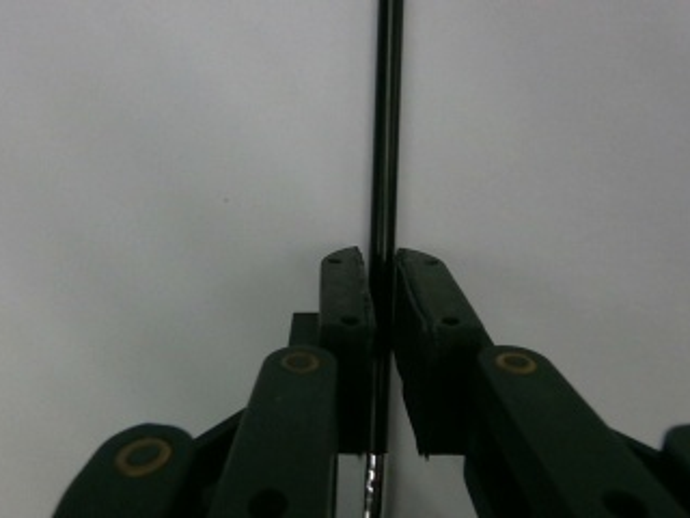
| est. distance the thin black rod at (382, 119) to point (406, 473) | 7.8cm |
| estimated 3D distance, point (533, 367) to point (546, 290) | 4.9cm |
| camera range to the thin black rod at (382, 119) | 10.9cm |
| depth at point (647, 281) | 11.1cm |
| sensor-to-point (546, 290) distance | 11.1cm |
